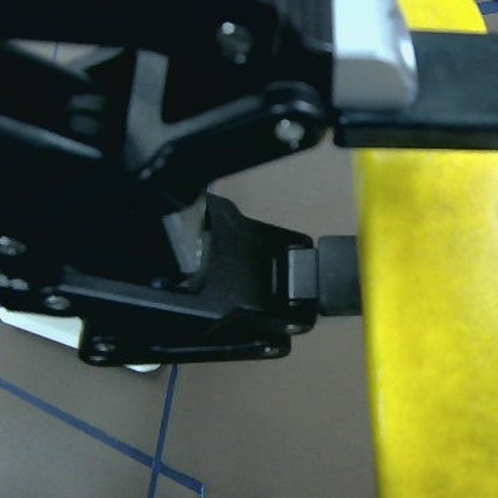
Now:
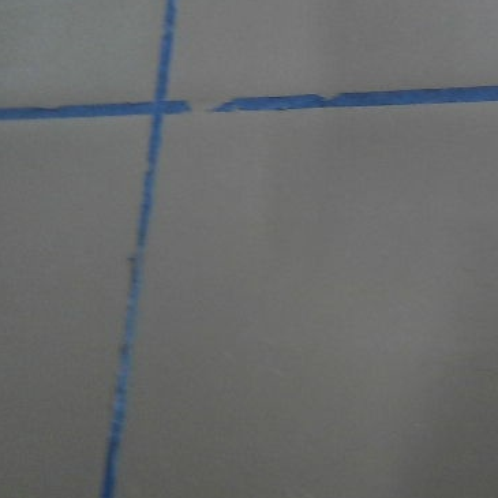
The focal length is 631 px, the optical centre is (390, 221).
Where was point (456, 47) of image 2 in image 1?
out of view
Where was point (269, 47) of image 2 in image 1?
out of view
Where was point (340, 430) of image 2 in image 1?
out of view
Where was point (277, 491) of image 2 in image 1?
out of view
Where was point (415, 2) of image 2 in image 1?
out of view
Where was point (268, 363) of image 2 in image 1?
out of view
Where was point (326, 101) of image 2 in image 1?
out of view
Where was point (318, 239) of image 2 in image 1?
out of view
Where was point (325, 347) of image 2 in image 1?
out of view
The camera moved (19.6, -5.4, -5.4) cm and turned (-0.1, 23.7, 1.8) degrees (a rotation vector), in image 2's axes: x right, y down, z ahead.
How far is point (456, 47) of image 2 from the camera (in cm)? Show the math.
In image 1: out of view, so can't triangulate
Estimated depth ≈ 40.2 cm
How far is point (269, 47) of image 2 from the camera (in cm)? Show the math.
In image 1: out of view, so can't triangulate
Estimated depth ≈ 43.5 cm
